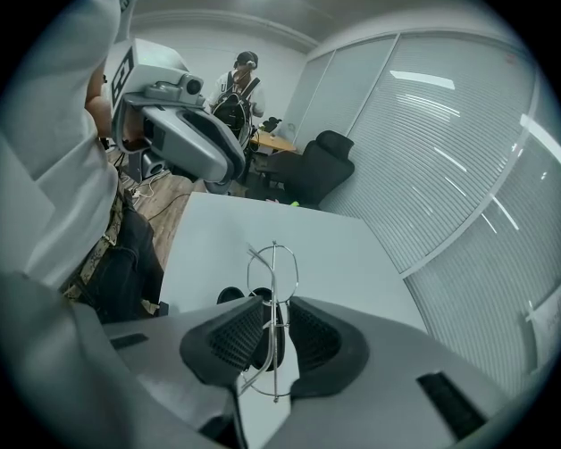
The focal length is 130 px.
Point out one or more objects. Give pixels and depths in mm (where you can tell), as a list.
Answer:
- case [229, 295]: 249 mm
- glasses [272, 263]
- person [238, 80]

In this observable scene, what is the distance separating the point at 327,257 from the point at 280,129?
2856 mm

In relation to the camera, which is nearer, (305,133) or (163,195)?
(163,195)

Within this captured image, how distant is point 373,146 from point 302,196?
0.686 m

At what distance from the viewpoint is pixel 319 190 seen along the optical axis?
41.10 inches

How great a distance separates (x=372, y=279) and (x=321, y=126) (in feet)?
5.137

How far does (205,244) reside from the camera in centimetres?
33.6

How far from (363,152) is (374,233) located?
0.604 meters

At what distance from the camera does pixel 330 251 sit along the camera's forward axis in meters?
0.496

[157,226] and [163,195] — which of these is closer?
[157,226]

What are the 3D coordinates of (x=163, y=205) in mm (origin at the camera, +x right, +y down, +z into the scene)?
(-1205, -197, 1122)

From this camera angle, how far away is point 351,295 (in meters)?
0.387

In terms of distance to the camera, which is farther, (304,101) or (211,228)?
(304,101)

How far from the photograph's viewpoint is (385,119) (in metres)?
0.648

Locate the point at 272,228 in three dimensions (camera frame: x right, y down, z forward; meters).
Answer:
(-0.027, 0.013, 0.472)

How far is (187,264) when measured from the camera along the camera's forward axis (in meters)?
0.279

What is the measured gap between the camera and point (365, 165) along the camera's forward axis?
83.8 centimetres

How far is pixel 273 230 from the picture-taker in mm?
464
